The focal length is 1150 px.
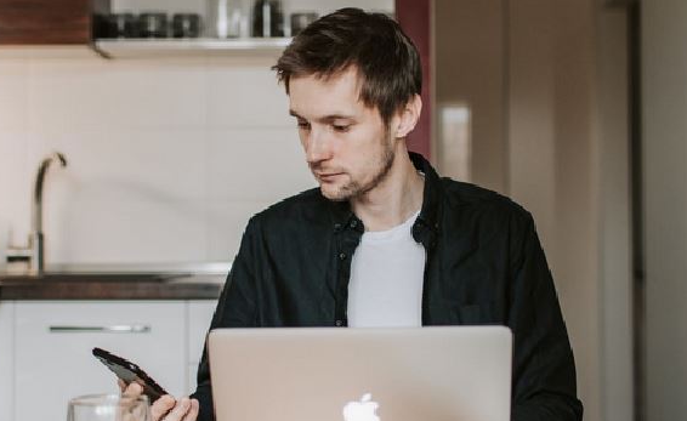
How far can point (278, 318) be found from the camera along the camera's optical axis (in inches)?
80.6

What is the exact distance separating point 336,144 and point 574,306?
3935 millimetres

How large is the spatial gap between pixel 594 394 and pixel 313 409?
452 centimetres

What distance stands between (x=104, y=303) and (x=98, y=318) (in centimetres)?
5

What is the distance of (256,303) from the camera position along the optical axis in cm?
206

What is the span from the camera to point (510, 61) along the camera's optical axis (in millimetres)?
5735

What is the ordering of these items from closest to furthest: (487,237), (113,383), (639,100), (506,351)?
(506,351) < (487,237) < (113,383) < (639,100)

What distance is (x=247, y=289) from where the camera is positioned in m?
2.06

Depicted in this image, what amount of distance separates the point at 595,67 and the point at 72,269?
296cm

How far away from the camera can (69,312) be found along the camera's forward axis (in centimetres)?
325

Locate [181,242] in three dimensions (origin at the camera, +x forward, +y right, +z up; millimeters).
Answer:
(3788, -530, -103)

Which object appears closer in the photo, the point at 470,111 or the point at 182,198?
the point at 182,198

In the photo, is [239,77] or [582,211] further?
[582,211]

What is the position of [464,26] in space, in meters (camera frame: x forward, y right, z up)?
(5.75, 0.61, 0.92)

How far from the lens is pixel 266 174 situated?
12.4 ft

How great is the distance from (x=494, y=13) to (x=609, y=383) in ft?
6.20

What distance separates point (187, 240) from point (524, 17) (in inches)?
103

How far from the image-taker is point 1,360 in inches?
130

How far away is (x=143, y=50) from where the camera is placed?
142 inches

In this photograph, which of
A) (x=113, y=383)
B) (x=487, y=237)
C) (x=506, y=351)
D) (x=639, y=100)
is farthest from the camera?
(x=639, y=100)

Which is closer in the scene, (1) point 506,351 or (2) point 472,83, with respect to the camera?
(1) point 506,351

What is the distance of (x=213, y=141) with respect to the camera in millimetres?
3796

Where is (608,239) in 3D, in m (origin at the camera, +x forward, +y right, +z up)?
(5.50, 1.26, -0.14)
